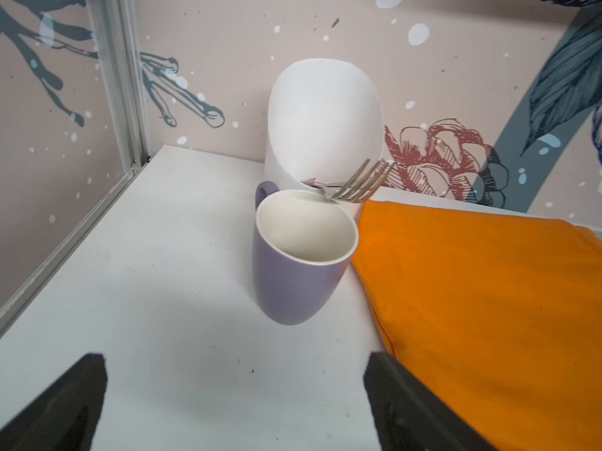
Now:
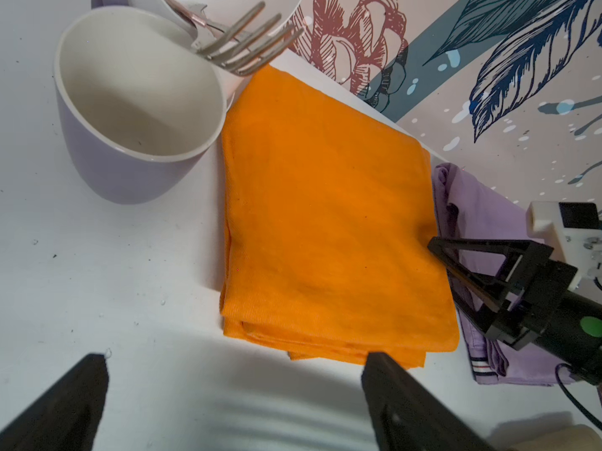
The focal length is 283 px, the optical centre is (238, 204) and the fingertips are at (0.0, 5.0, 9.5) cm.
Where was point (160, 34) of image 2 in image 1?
[301, 199]
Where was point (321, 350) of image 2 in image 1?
out of view
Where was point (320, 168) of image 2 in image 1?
[457, 267]
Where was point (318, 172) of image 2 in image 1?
[457, 271]
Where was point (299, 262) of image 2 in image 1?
[477, 360]
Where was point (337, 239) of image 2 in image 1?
[516, 335]
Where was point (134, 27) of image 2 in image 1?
[286, 201]
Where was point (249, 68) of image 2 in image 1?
[363, 198]
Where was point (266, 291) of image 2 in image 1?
[450, 388]
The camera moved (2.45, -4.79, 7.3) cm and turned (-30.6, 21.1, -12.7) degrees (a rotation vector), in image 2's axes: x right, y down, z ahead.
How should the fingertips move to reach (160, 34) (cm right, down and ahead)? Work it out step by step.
Match in image 1: (301, 199)
Lens distortion: small
Without the rotation = (301, 199) rotated by (30.6, -21.1, 12.7) degrees = (214, 36)
Parallax in x = 214 - 160 = 54 px
Pixels from centre = 214 - 238 = -24 px
Depth = (focal length · move right - pixels from centre · move ahead) / parallax = (283 · 2.45 - (-24) · 7.3) / 54 = (693.35 - (-175.2)) / 54 = 868.55 / 54 = 16.1 cm
Right of the camera ≈ -4.4 cm
Down from the camera ≈ -9.0 cm
Offset = (right, down, depth) - fingertips = (-4.4, -9.0, 16.1) - (0.0, 5.0, 9.5) = (-4.4, -14.0, 6.6) cm
Between the fingers? no
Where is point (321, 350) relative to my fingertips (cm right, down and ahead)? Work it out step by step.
Match in image 1: out of view, so can't triangulate
Depth ≈ 24.8 cm
Right of the camera ≈ 7.3 cm
Down from the camera ≈ 12.1 cm
Offset = (right, down, depth) - fingertips = (7.3, 12.1, 24.8) - (0.0, 5.0, 9.5) = (7.3, 7.1, 15.3) cm
Between the fingers? no
